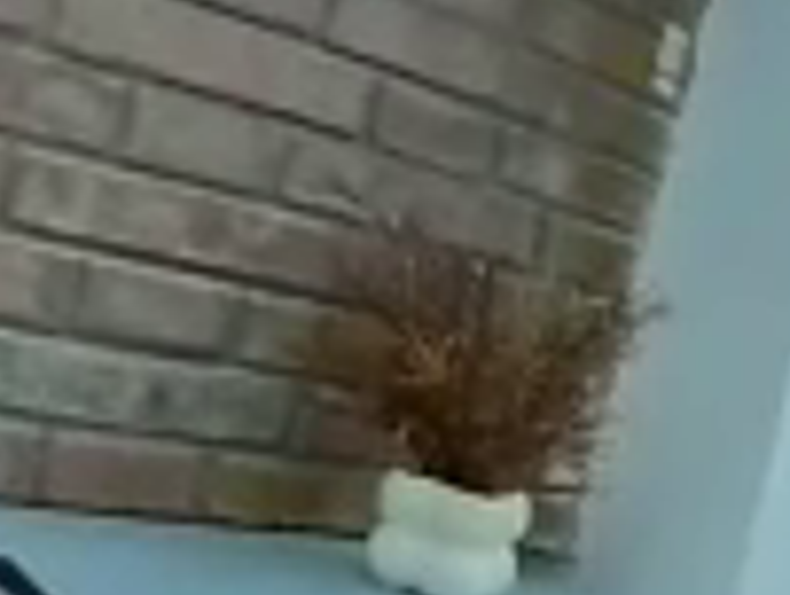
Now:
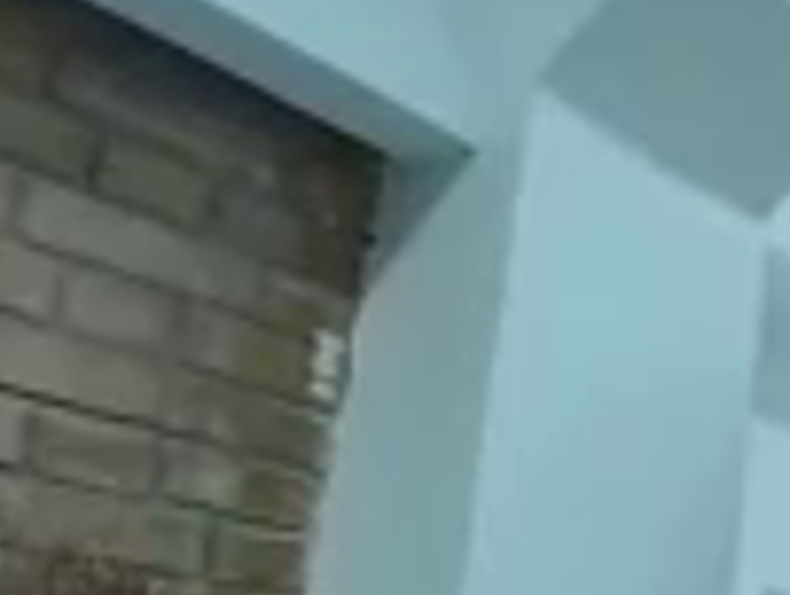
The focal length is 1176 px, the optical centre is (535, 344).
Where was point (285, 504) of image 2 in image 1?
[621, 202]
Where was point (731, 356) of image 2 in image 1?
out of view
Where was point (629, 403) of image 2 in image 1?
out of view
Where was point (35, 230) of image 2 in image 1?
out of view
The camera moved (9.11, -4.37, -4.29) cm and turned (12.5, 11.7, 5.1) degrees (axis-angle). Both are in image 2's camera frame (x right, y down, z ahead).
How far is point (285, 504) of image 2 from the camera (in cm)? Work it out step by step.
Same point in image 1: (621, 202)
Lens distortion: small
Corrected for the turn = (621, 202) rotated by (-12.5, -11.7, -5.1) degrees = (378, 464)
Shift in x = 378 - 285 = 93 px
Pixels from centre = 378 - 535 = -157 px
Depth = (focal length * move right - pixels from centre * move ahead) / shift = (1176 * 9.11 - (-157) * (-4.29)) / 93 = (10713.36 - 673.53) / 93 = 10039.83 / 93 = 108.0 cm
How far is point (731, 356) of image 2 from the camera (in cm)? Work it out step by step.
Same point in image 1: out of view, so can't triangulate
Depth by eye ≈ 127.1 cm
